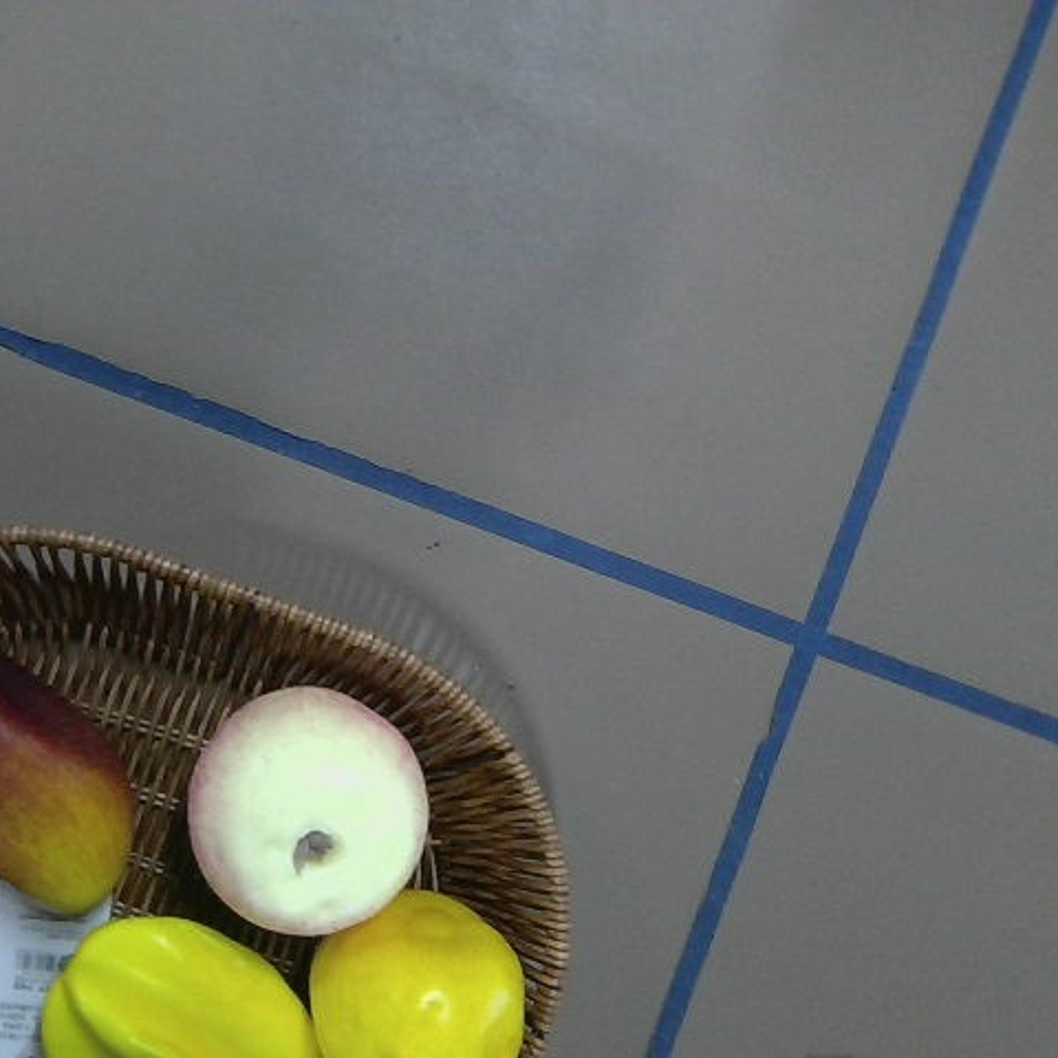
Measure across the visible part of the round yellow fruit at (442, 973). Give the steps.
True size ≈ 7.0 cm
Opposite edges: (311, 973), (521, 973)
Size in pixels = 521 − 311 = 210 px
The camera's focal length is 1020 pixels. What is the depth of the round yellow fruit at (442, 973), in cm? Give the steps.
Depth = focal length × true size / size in pixels = 1020 × 7.0 / 210 = 34.0 cm
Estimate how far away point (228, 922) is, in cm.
38.4
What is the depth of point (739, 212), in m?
0.414
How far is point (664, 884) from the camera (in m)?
0.413
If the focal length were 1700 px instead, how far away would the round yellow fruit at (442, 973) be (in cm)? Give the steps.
Depth = focal length × true size / size in pixels = 1700 × 7.0 / 210 = 56.7 cm
